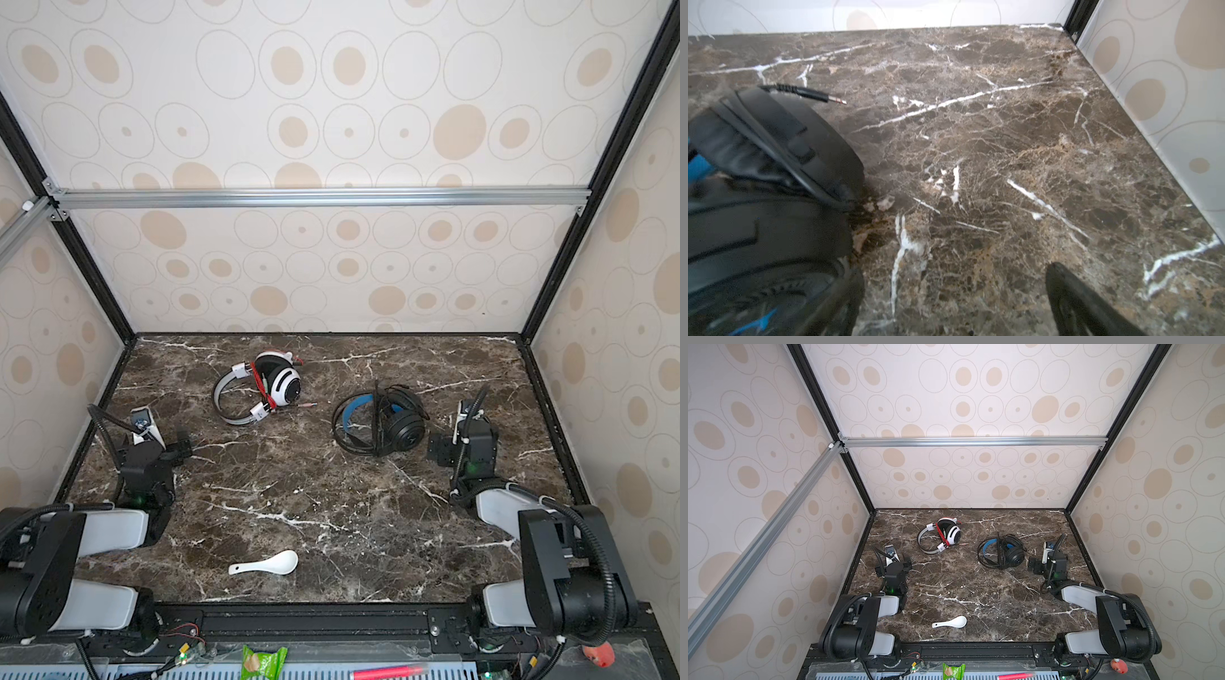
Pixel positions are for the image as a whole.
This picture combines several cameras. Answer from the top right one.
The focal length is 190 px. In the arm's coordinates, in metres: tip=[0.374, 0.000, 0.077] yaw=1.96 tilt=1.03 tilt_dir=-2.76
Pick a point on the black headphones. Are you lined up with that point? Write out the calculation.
Black headphones: at (761, 174)
Spot straight below the gripper: (953, 280)
Error right in the image ≈ -0.098 m
Error up in the image ≈ 0.041 m
Image right, in the arm's axes = (cos(yaw), sin(yaw)) = (cos(1.96), sin(1.96)) = (-0.379, 0.925)
Image up, in the arm's axes = (-sin(yaw), cos(yaw)) = (-0.925, -0.379)
Move = error right × image right + error up × image up = -0.098 × (-0.379, 0.925) + 0.041 × (-0.925, -0.379) = (-0.001, -0.106) m
New position = tip + move = (0.374, 0.000) + (-0.001, -0.106) = (0.373, -0.106) m
Length of the move = √((-0.001)² + (-0.106)²) = 0.106 m
Lined up (within 0.02 m)? 0.106 ≥ 0.02, so no
